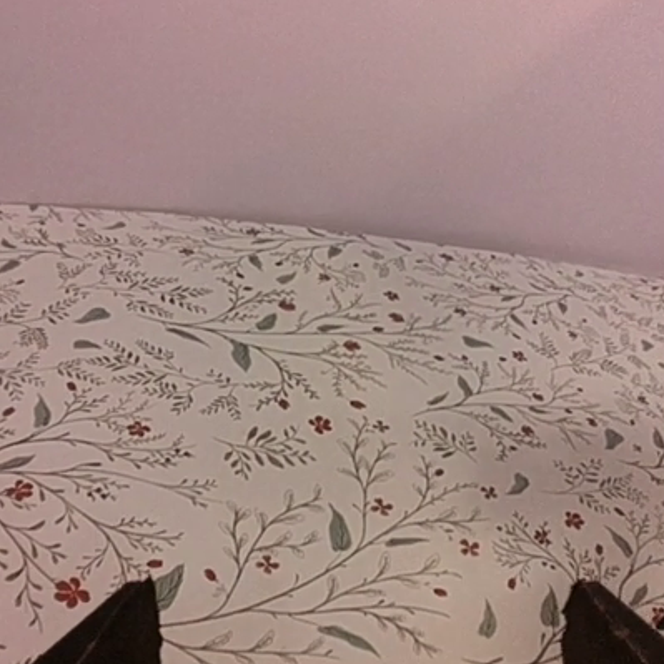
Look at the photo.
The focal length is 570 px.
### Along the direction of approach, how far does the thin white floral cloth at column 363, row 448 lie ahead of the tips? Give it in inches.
Still 10.0 inches.

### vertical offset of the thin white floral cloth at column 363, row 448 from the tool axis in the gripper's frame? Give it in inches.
Move 6.2 inches down.

